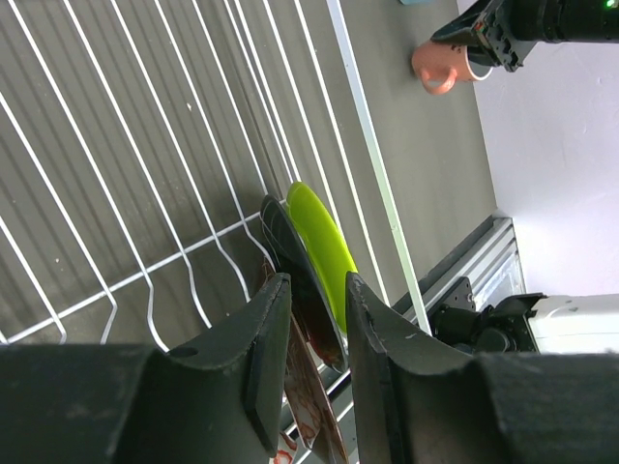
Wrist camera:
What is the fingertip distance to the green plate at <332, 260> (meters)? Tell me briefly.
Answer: 0.109 meters in a straight line.
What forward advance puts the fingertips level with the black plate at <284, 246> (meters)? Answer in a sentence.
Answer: That'd be 0.073 meters.
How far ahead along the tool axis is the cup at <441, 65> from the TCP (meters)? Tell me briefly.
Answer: About 0.387 meters along the axis.
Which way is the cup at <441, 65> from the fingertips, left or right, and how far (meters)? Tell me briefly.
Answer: 0.155 meters right to line up with the cup at <441, 65>.
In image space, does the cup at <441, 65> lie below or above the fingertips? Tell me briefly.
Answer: The cup at <441, 65> appears above the fingertips in the picture.
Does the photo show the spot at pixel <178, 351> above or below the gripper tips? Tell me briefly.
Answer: The spot at pixel <178, 351> appears below the gripper tips in the photo.
